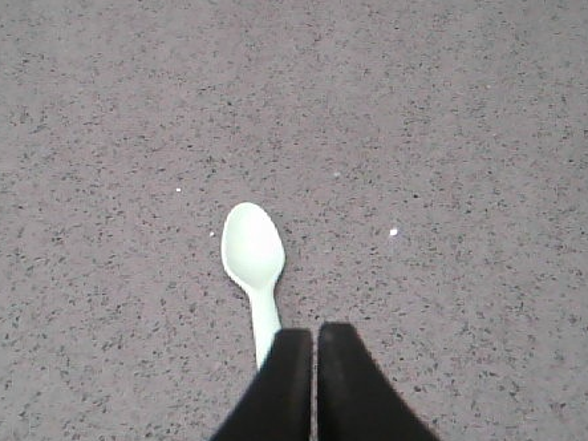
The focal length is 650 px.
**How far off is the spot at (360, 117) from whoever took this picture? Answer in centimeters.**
44.5 centimeters, roughly.

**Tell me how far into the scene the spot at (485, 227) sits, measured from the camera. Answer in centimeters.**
Roughly 38.7 centimeters.

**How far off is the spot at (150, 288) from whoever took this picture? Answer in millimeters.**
Looks like 356 millimeters.

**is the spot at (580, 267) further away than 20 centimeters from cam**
Yep

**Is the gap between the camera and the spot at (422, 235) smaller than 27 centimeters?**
Nope

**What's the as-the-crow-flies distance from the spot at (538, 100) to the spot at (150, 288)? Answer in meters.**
The distance is about 0.295 meters.

